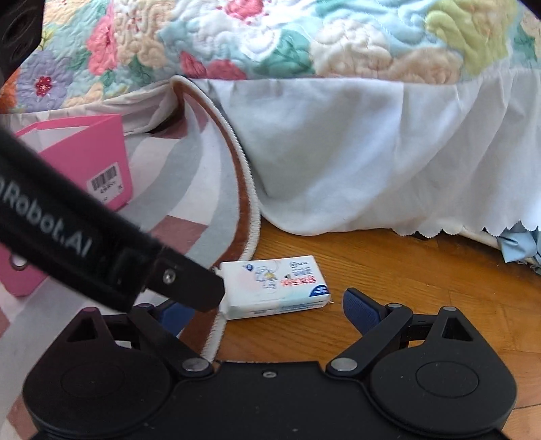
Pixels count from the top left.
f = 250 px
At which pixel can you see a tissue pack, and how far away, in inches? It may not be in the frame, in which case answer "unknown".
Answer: column 274, row 286, 7.2 in
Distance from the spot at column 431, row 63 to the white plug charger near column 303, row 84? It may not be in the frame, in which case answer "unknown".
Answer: unknown
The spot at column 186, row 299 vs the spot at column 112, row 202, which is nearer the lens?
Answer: the spot at column 186, row 299
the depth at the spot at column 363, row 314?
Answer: 4.4 in
